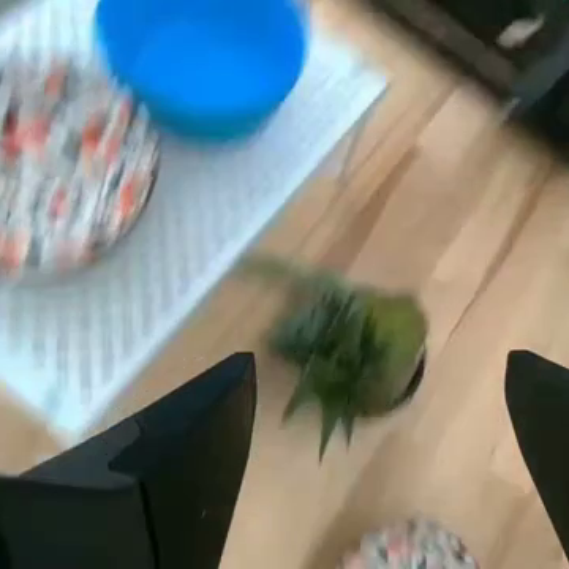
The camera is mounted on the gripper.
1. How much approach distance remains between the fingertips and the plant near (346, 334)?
230 mm
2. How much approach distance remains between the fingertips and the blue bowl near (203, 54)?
270 mm
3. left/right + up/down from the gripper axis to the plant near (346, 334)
Left 6 mm; down 96 mm
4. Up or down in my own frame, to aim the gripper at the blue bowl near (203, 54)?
Up
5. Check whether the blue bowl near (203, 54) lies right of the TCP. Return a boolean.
False
